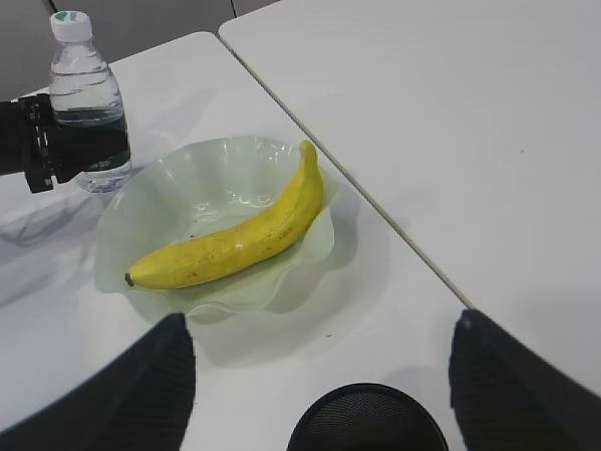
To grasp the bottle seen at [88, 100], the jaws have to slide left.
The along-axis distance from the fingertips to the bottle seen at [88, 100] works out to 379 millimeters.
